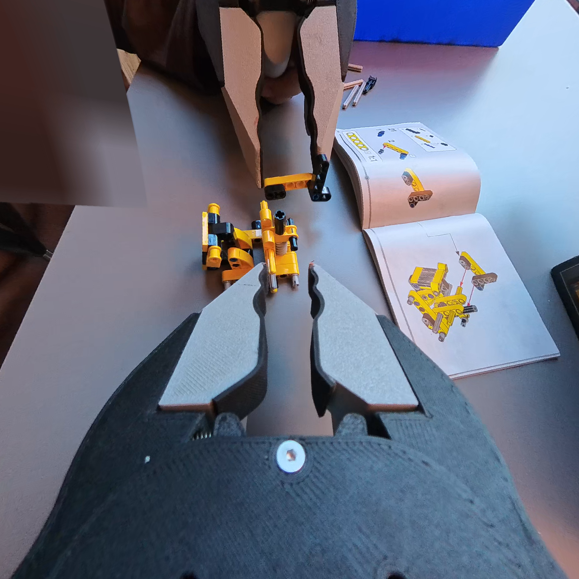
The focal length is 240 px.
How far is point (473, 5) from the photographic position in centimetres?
27.3

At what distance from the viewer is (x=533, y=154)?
0.237 metres

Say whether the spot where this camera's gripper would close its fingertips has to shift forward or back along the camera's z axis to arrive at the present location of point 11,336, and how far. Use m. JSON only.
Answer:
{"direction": "forward", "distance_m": 0.052}

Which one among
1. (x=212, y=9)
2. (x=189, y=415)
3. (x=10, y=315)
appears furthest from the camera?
(x=10, y=315)

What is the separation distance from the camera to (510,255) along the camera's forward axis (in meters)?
0.192

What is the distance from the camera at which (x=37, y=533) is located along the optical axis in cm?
12.1

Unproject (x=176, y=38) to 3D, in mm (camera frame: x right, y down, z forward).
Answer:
(-106, -237, 229)

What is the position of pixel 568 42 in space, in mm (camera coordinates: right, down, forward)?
(367, -324, 319)

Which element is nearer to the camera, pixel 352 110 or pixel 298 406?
pixel 298 406

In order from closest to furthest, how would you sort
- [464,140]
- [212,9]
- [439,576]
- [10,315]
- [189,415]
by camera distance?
[439,576]
[189,415]
[212,9]
[10,315]
[464,140]

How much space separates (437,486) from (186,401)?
58mm

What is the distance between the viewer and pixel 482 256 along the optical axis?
7.36 inches

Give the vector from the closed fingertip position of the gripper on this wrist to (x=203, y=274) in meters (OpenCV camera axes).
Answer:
(-0.063, 0.003, 0.027)

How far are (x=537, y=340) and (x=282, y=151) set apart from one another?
25.0cm

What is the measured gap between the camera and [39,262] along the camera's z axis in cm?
21.0

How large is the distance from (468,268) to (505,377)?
7.7 cm

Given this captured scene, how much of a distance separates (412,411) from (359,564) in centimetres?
3.5

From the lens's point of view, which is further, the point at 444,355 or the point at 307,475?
the point at 444,355

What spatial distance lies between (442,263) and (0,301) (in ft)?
1.178

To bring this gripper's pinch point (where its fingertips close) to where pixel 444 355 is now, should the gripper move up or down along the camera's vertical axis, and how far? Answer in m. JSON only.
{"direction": "down", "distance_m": 0.058}

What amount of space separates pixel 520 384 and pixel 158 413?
0.677 feet

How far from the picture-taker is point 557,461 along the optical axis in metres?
0.140

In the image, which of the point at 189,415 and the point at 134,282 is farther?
the point at 134,282

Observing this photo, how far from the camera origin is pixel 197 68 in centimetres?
24.2

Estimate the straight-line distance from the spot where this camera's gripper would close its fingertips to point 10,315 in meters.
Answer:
0.245

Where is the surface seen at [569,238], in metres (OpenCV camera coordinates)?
(0.231, -0.042, 0.200)

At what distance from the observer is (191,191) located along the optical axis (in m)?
0.209
